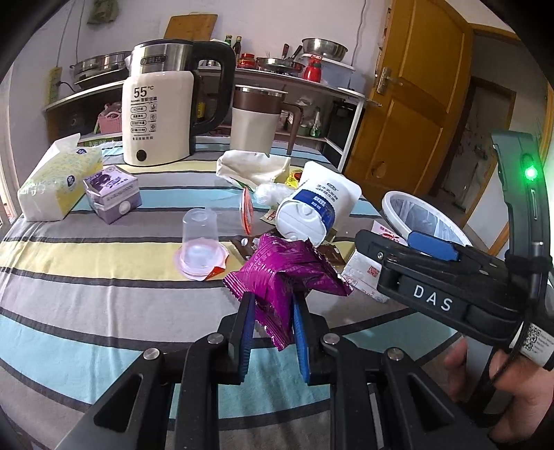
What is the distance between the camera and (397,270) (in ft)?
0.298

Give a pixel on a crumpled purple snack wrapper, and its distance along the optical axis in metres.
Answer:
(287, 273), 0.105 metres

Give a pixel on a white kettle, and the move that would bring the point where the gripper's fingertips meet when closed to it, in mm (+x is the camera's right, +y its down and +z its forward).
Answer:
(159, 114), offset (-176, -231, 117)

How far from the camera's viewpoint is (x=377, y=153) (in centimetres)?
114.6

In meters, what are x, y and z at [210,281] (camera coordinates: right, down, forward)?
(-0.050, 0.031, 0.160)

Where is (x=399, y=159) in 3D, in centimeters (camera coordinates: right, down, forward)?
(83.5, -55.5, 117.6)

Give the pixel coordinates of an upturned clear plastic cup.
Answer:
(199, 242)

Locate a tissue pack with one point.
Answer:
[57, 181]

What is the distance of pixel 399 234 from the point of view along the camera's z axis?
0.975ft

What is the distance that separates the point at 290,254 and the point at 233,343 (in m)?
0.057

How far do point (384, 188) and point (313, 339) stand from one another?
59.77 inches

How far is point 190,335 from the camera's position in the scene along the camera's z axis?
0.403ft

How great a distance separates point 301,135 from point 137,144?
1.095 m

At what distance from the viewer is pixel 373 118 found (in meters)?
0.992

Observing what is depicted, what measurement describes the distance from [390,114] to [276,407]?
4.595 ft

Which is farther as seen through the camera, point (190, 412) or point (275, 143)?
point (275, 143)

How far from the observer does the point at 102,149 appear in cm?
33.3

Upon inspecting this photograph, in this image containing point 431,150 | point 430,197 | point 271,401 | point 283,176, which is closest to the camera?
point 271,401

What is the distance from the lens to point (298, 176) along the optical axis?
0.786 feet

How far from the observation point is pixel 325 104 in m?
1.175

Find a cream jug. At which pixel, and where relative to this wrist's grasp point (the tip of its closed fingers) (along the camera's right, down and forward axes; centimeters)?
[256, 119], offset (-2.8, -22.8, 16.4)

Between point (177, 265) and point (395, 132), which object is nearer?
point (177, 265)

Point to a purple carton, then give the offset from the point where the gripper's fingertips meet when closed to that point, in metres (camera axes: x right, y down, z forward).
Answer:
(113, 193), offset (-0.167, -0.085, 0.039)
